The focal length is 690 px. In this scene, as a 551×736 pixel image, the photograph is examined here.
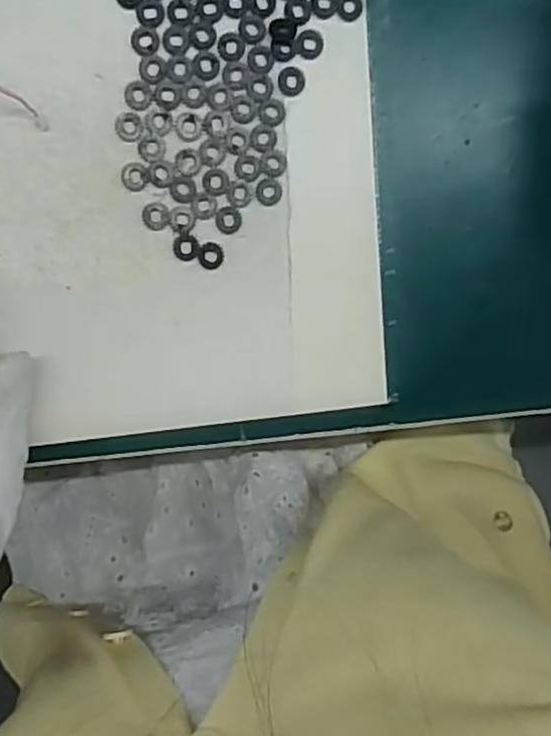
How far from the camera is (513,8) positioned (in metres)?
0.292

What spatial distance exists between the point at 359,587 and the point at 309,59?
20.3cm

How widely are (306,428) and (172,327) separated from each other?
72 mm

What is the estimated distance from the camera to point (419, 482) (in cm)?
41.0

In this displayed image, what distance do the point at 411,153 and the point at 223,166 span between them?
0.078 m

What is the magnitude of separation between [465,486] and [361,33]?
266 mm

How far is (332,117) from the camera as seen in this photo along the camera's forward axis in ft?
0.928

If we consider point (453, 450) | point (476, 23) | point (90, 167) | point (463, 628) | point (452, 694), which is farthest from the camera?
point (453, 450)

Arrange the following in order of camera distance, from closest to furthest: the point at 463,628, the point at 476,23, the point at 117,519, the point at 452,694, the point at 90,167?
the point at 452,694 < the point at 463,628 < the point at 90,167 < the point at 476,23 < the point at 117,519

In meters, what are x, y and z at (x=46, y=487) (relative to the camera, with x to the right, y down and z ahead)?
(-0.141, 0.074, 0.414)

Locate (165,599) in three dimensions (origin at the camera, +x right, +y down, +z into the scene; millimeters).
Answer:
(-55, 116, 340)

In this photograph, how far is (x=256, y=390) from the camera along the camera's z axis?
0.290 metres

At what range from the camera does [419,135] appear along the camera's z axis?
0.292 m

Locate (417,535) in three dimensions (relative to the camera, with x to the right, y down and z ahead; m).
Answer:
(0.062, 0.074, 0.311)

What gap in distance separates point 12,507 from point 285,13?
21.5cm

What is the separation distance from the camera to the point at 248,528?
0.323 meters

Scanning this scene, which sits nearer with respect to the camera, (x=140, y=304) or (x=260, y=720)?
(x=260, y=720)

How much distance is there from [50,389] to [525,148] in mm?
219

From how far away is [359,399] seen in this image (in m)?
0.299

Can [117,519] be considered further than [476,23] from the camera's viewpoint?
Yes

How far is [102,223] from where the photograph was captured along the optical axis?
10.55 inches

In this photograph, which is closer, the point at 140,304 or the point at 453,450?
the point at 140,304

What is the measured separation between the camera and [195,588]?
14.25 inches
